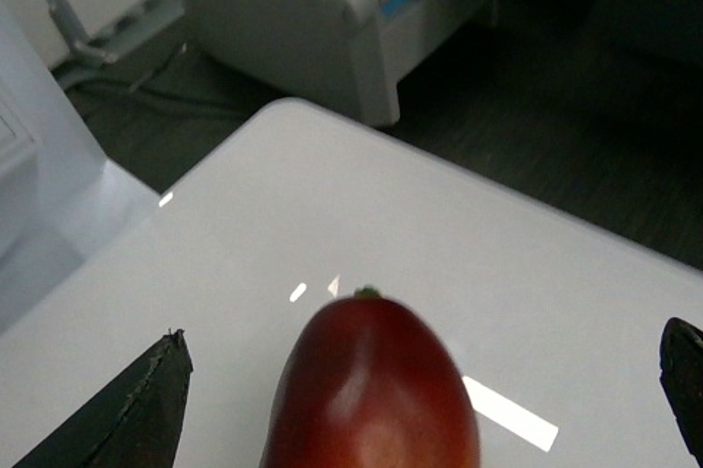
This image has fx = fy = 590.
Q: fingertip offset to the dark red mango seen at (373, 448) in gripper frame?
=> Left: 0.3 in, down: 2.4 in and forward: 0.9 in.
